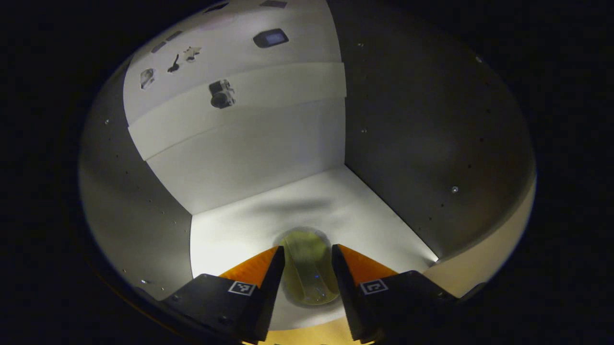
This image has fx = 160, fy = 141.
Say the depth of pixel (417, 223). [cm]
Pixel (417, 223) sits about 16.9 centimetres away.

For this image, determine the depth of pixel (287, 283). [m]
I'd estimate 0.135 metres.

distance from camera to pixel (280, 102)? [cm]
20.2 centimetres.

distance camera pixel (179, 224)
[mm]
It's 195 millimetres away.

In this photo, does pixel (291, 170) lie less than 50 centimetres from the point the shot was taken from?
yes

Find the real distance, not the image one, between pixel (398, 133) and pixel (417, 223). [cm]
Roughly 14.5 centimetres.

